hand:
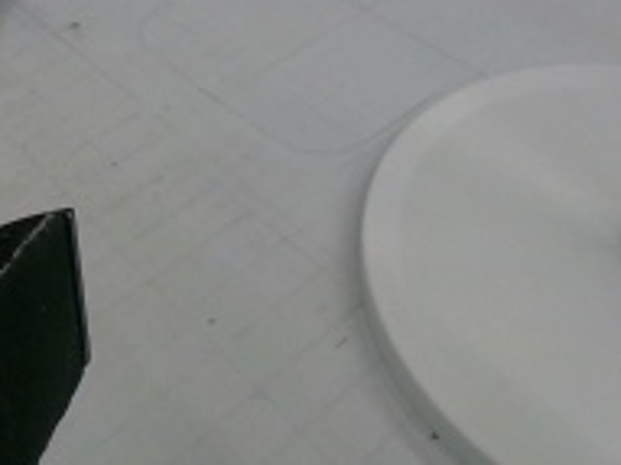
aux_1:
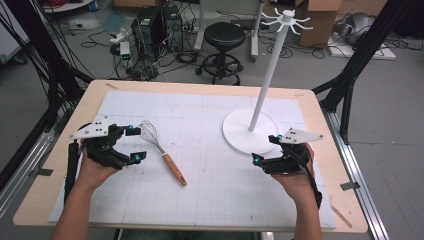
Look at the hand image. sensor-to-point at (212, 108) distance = 31 cm.
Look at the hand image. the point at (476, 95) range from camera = 30 cm.
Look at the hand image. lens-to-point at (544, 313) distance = 23 cm.
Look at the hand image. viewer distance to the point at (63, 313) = 10 cm.
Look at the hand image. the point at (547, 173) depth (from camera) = 27 cm.
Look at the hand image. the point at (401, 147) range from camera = 28 cm.
